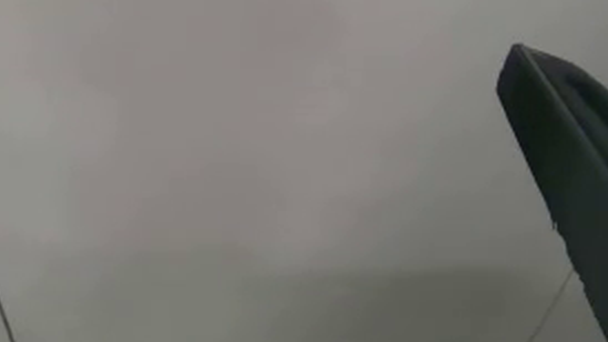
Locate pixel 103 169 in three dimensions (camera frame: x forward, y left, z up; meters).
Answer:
(0.373, 0.107, 0.000)

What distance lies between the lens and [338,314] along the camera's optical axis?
0.52 meters

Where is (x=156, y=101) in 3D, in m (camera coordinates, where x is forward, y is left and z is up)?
(0.340, 0.072, 0.034)

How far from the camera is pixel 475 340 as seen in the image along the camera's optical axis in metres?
0.57

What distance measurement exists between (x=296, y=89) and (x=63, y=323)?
269 mm

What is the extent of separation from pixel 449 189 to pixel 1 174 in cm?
24.5

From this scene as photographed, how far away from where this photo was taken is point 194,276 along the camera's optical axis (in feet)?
1.52

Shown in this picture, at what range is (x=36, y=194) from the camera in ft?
1.26

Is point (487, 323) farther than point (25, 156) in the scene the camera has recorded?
Yes

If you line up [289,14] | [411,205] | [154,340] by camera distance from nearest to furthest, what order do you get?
[289,14]
[411,205]
[154,340]

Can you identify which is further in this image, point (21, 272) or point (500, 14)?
point (21, 272)

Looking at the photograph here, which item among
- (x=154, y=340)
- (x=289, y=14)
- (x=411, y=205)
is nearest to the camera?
(x=289, y=14)

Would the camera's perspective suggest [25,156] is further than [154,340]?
No

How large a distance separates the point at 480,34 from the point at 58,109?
0.20 metres

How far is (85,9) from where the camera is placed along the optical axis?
29.4cm

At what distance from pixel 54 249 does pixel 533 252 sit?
29.4cm

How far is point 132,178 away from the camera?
1.254 ft

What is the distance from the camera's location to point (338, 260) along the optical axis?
464mm

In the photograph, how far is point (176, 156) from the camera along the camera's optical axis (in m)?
0.37

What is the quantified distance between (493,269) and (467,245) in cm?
3.8

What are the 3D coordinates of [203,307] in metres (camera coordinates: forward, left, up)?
(0.495, 0.070, -0.092)

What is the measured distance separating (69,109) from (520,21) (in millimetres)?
210

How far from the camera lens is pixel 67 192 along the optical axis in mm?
385
